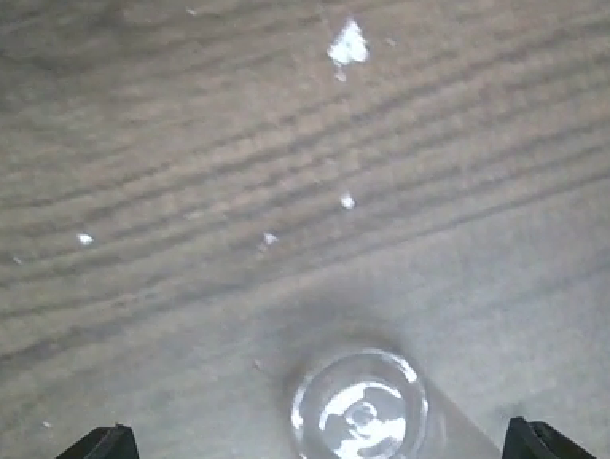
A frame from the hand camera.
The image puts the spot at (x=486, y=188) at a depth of 25.5 cm.
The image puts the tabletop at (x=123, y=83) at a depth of 22.7 cm.
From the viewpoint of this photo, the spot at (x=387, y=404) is 26.0 cm away.
